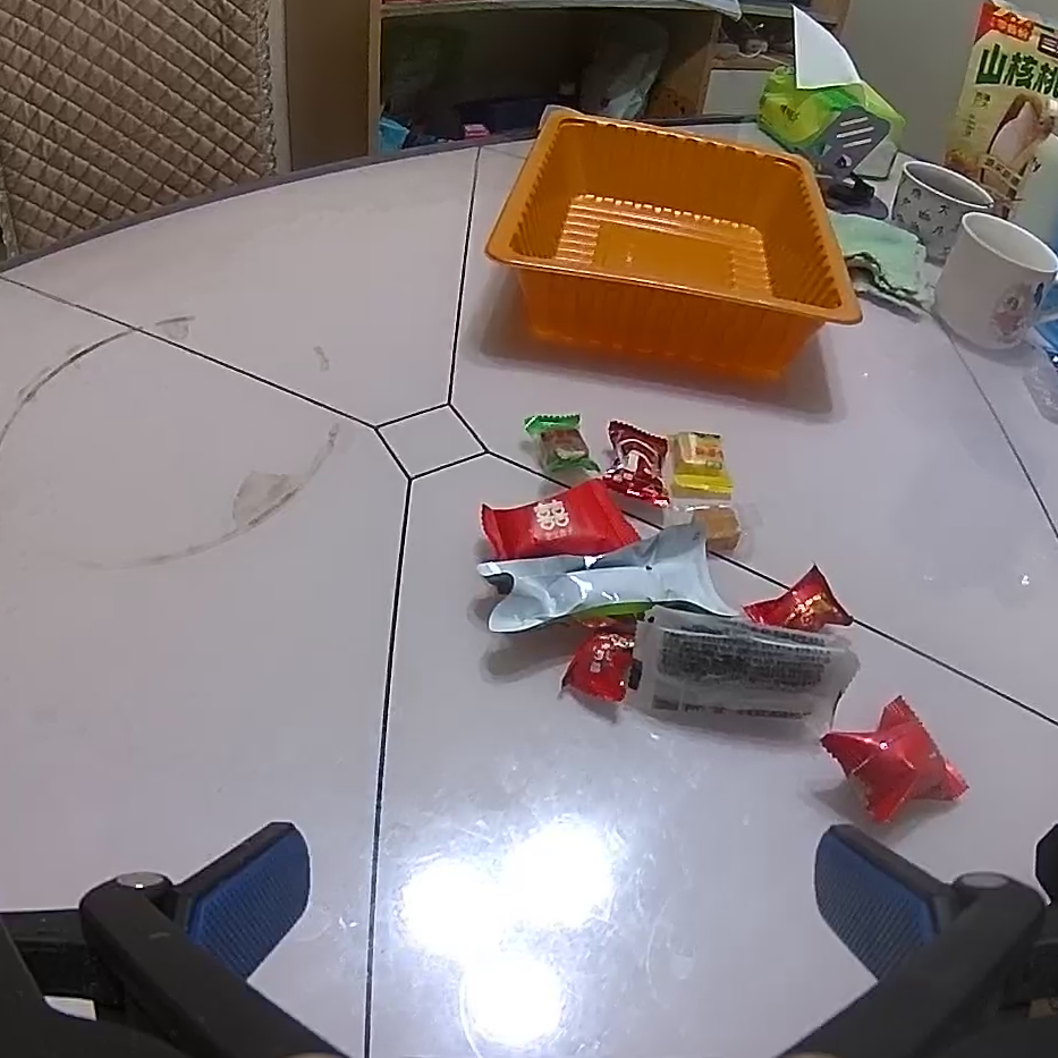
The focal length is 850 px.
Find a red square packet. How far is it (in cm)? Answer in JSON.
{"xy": [555, 521], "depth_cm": 37.0}
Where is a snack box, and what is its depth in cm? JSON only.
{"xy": [1034, 82], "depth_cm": 59.3}
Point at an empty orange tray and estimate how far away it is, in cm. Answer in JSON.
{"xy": [666, 297], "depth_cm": 45.2}
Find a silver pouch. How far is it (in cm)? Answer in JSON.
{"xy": [603, 583], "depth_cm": 35.8}
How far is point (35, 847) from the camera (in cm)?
28.0
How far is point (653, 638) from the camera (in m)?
0.328
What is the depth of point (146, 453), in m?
0.410
